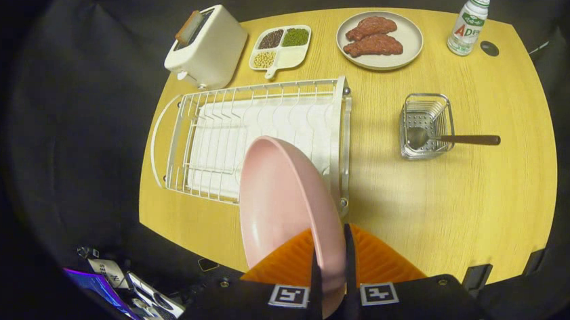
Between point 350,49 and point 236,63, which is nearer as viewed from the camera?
point 350,49

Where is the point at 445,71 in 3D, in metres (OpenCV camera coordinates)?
(0.325, -0.209, 0.335)

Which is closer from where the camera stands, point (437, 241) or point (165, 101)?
point (437, 241)

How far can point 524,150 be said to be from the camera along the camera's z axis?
240mm

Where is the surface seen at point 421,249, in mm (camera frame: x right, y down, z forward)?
(223, 190, 305)

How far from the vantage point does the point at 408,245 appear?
31.6cm

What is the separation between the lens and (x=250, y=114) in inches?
19.07

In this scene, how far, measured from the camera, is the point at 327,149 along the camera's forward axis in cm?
39.8

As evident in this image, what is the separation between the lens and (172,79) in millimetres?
668

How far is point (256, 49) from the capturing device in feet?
1.661

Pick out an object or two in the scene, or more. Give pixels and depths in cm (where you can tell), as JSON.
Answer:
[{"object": "wooden table", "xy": [470, 205], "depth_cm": 28.3}, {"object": "small metal basket", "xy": [427, 125], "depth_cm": 32.9}, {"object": "spoon", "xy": [456, 140], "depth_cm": 22.7}, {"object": "pink plate", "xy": [283, 201]}, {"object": "white wire dish rack", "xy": [219, 124]}, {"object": "white toaster", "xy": [207, 47], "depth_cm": 40.8}]

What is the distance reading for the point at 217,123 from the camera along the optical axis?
0.518 meters

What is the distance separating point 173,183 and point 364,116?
512 millimetres

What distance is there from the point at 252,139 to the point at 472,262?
527 millimetres

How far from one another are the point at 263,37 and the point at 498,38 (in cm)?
64.2

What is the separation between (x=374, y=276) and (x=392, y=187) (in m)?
0.306

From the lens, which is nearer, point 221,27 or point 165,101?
point 221,27

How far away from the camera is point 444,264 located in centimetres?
27.8
